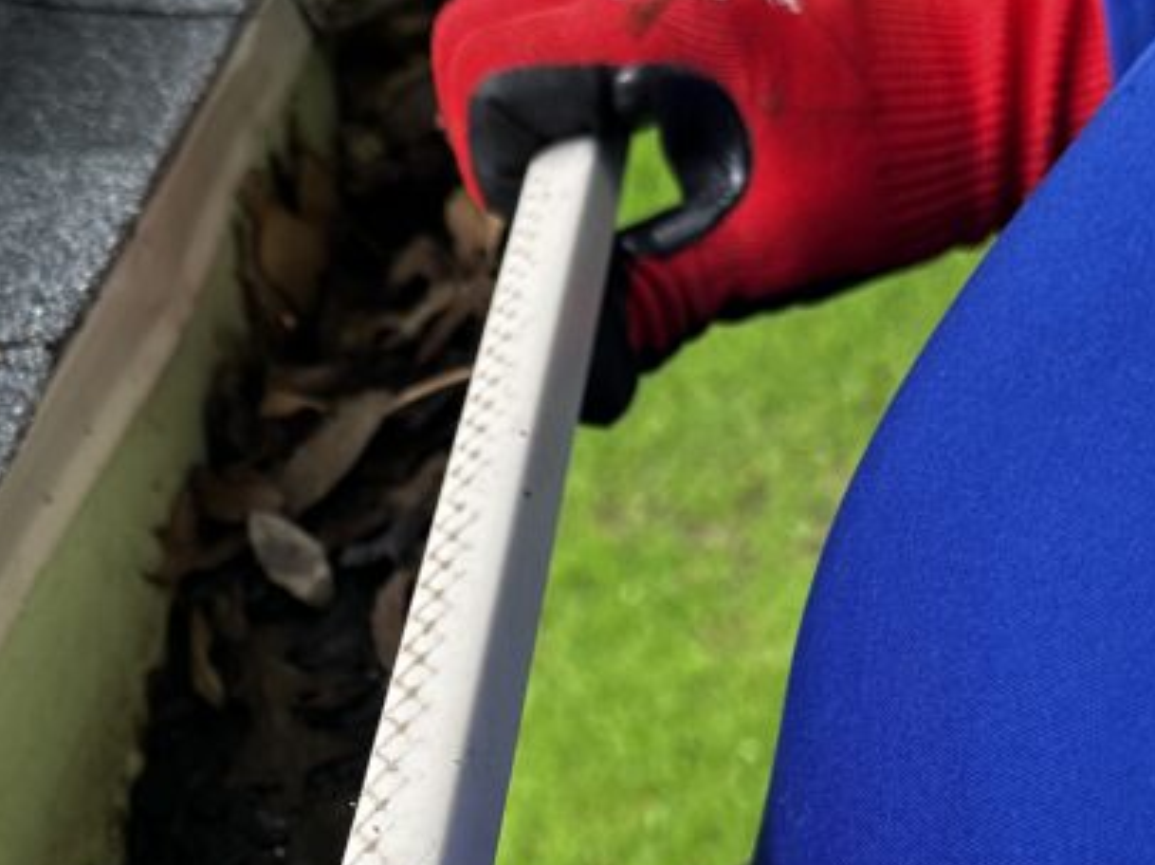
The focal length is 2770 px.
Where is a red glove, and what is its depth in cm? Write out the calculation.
Position in the image: (763, 109)
Edge pixels: (442, 103), (1088, 115)
Apparent size = sqrt((1088 - 442)^2 + (115 - 103)^2) = 646 px
Actual size ≈ 19.9 cm
Distance = focal length * actual size / apparent size = 2770 * 19.9 / 646 = 85.3 cm
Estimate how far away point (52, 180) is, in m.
0.790
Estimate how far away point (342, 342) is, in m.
0.885
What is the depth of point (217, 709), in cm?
80.8
